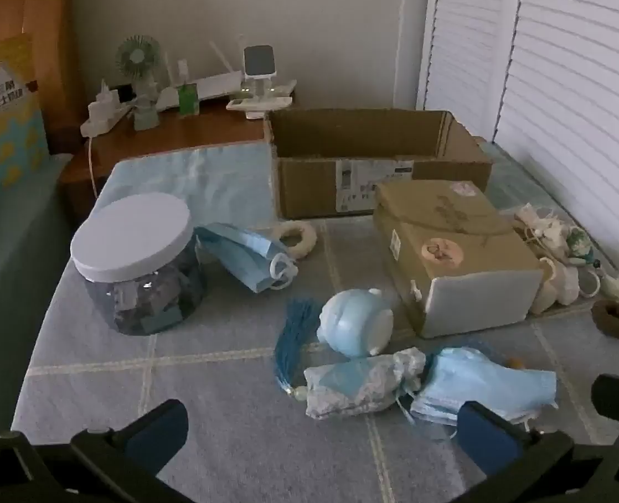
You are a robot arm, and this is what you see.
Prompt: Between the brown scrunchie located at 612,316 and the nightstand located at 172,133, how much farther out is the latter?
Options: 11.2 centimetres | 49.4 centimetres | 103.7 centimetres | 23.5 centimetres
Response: 49.4 centimetres

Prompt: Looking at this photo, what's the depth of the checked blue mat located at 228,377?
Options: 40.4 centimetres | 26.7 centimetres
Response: 26.7 centimetres

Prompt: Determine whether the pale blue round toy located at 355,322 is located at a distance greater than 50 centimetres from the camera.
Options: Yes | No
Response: No

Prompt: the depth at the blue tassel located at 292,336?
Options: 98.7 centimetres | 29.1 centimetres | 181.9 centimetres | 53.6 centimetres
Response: 29.1 centimetres

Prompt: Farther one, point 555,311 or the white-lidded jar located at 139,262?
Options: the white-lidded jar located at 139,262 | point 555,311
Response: point 555,311

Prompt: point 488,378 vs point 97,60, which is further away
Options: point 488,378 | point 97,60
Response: point 97,60

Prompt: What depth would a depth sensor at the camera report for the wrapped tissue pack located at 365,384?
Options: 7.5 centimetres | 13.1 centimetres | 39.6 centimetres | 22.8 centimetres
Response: 22.8 centimetres

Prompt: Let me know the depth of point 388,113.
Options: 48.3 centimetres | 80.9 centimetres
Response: 48.3 centimetres

